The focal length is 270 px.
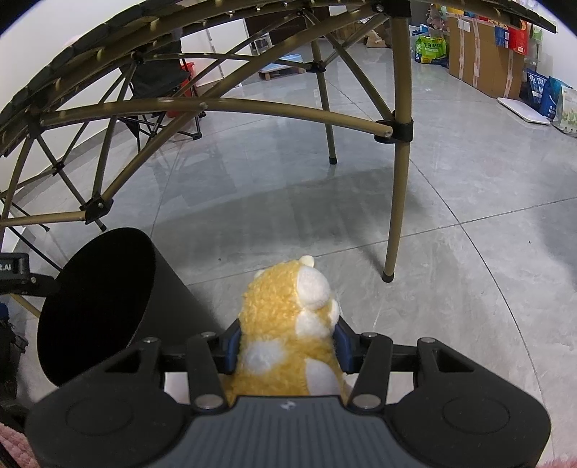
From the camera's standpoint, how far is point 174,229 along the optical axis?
709mm

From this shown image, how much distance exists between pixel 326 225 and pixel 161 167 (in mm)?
783

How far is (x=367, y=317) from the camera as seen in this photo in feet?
1.52

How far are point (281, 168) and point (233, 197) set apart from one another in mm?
174

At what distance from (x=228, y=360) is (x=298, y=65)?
2.114 ft

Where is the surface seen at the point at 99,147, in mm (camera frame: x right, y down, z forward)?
(-1456, -868, 1533)

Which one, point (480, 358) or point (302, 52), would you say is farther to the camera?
point (302, 52)

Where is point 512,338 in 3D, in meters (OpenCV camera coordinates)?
(0.430, 0.151, 0.366)

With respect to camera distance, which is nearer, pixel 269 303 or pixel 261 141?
pixel 269 303

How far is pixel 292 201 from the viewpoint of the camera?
68.4 cm

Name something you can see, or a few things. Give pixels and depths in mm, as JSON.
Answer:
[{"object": "yellow plush toy", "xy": [289, 324], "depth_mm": 111}, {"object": "black trash bin", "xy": [170, 306], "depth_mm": 247}, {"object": "frame leg", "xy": [397, 202], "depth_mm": 346}]

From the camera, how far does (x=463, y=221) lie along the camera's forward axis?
550mm

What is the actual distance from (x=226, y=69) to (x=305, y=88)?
624mm

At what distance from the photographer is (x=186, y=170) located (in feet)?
2.98

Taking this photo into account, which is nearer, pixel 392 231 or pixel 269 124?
pixel 392 231

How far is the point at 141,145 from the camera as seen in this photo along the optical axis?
1221mm

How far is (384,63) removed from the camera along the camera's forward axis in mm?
1593

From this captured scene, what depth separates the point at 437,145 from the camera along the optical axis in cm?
75.6
